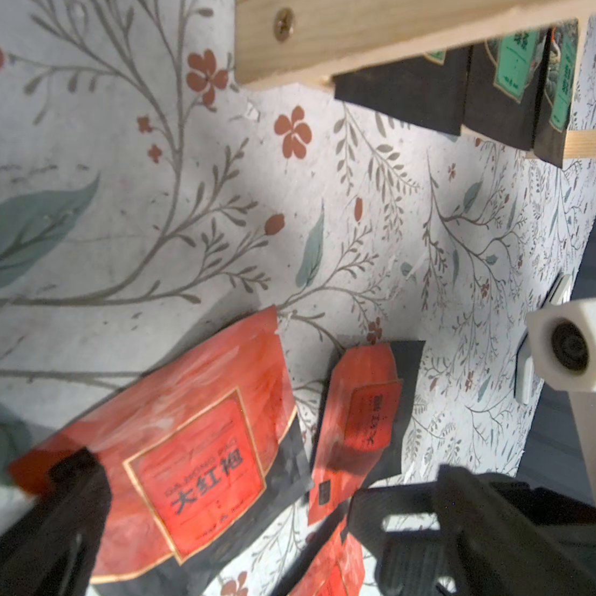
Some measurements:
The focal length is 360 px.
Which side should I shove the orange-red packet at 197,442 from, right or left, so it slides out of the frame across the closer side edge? Right.
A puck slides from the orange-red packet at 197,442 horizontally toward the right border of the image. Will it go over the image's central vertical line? Yes.
